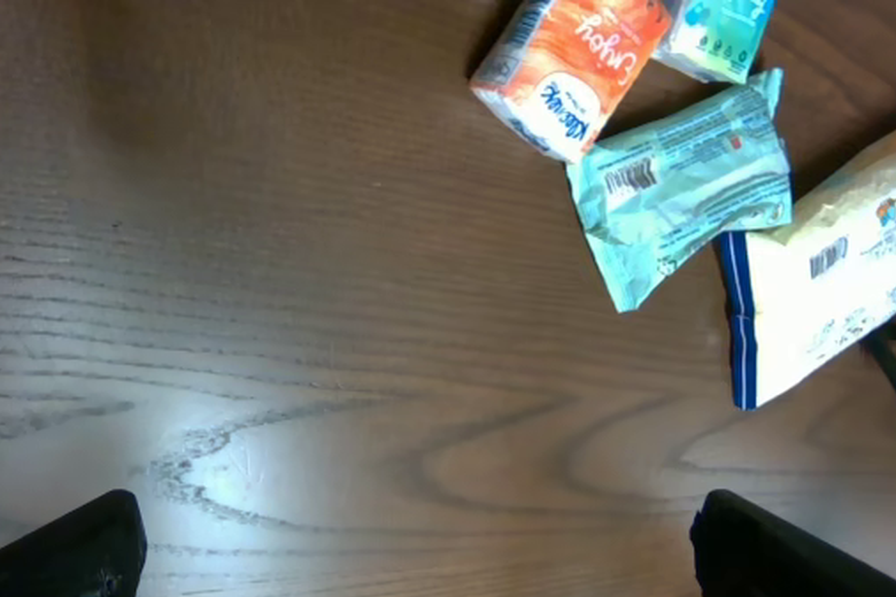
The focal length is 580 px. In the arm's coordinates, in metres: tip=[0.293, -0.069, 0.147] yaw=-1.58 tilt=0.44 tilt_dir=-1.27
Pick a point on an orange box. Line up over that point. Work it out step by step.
Orange box: at (572, 52)
Where the gripper would land: (252, 287)
Offset right in the picture ≈ 0.120 m
Offset up in the picture ≈ 0.090 m
Picture right, in the arm's axes = (cos(yaw), sin(yaw)) = (cos(-1.58), sin(-1.58)) = (-0.009, -1.000)
Picture up, in the arm's axes = (-sin(yaw), cos(yaw)) = (1.000, -0.009)
Move = offset right · picture right + offset up · picture up = 0.120 · (-0.009, -1.000) + 0.090 · (1.000, -0.009) = (0.089, -0.121) m
New position = tip + move = (0.293, -0.069) + (0.089, -0.121) = (0.382, -0.190) m
Distance to move = √(0.089² + (-0.121)²) = 0.150 m
Lined up before the move (within 0.02 m)? 0.150 ≥ 0.02, so no
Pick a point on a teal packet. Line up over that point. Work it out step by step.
Teal packet: at (682, 179)
Where the gripper would land: (252, 287)
Offset right in the picture ≈ 0.189 m
Offset up in the picture ≈ 0.042 m
Picture right, in the arm's axes = (cos(yaw), sin(yaw)) = (cos(-1.58), sin(-1.58)) = (-0.009, -1.000)
Picture up, in the arm's axes = (-sin(yaw), cos(yaw)) = (1.000, -0.009)
Move = offset right · picture right + offset up · picture up = 0.189 · (-0.009, -1.000) + 0.042 · (1.000, -0.009) = (0.040, -0.189) m
New position = tip + move = (0.293, -0.069) + (0.040, -0.189) = (0.333, -0.258) m
Distance to move = √(0.040² + (-0.189)²) = 0.193 m
Lined up before the move (within 0.02 m)? 0.193 ≥ 0.02, so no
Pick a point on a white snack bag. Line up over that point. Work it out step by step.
White snack bag: at (824, 275)
Where the gripper would land: (252, 287)
Offset right in the picture ≈ 0.299 m
Offset up in the picture ≈ -0.011 m (measured parallel to the ground, though from here the point appears above the landing spot)
Picture right, in the arm's axes = (cos(yaw), sin(yaw)) = (cos(-1.58), sin(-1.58)) = (-0.009, -1.000)
Picture up, in the arm's axes = (-sin(yaw), cos(yaw)) = (1.000, -0.009)
Move = offset right · picture right + offset up · picture up = 0.299 · (-0.009, -1.000) + (-0.011) · (1.000, -0.009) = (-0.014, -0.299) m
New position = tip + move = (0.293, -0.069) + (-0.014, -0.299) = (0.279, -0.368) m
Distance to move = √((-0.014)² + (-0.299)²) = 0.299 m
Lined up before the move (within 0.02 m)? 0.299 ≥ 0.02, so no
